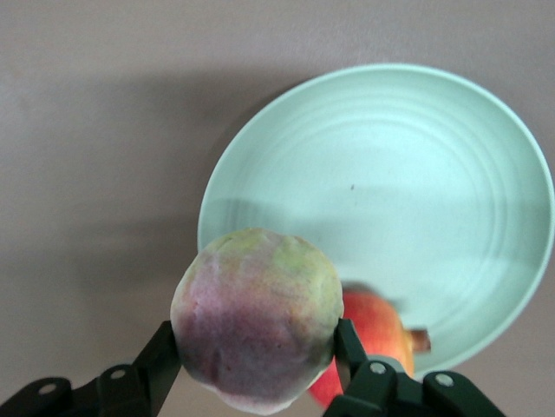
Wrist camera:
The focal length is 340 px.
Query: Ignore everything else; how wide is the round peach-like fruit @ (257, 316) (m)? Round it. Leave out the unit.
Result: 0.07
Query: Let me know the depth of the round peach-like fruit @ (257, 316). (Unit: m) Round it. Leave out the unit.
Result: 0.12
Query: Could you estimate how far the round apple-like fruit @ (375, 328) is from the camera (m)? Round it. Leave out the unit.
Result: 0.20
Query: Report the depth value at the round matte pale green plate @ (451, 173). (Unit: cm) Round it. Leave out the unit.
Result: 21
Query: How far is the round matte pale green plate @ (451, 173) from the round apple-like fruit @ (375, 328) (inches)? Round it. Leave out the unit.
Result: 4
